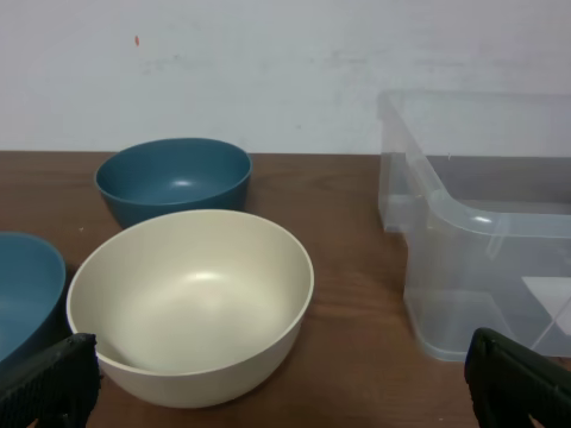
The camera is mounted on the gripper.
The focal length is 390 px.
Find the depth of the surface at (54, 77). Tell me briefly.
From the lens, the surface at (54, 77) is about 543 mm away.

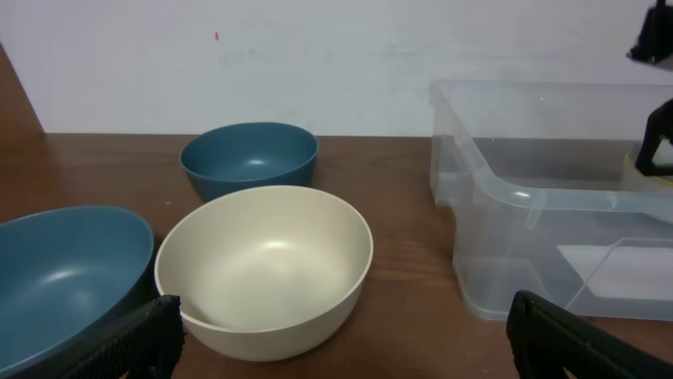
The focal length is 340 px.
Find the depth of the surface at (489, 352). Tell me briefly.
From the lens, the surface at (489, 352) is about 257 mm away.

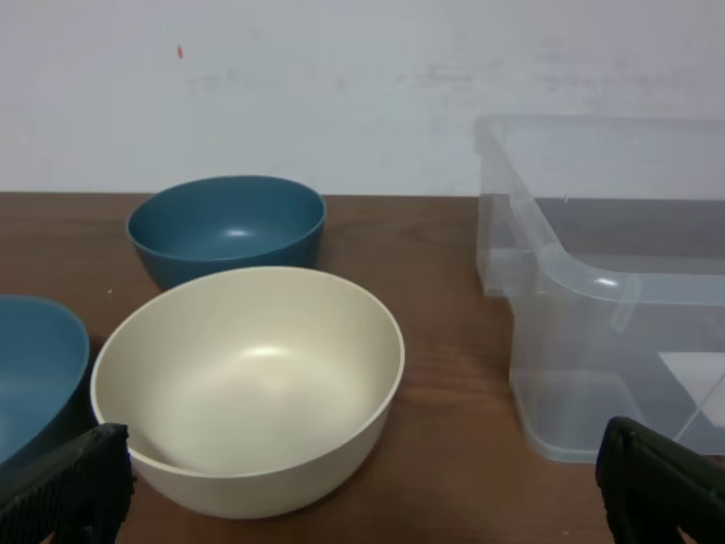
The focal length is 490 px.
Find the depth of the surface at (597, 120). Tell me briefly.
From the lens, the surface at (597, 120) is about 425 mm away.

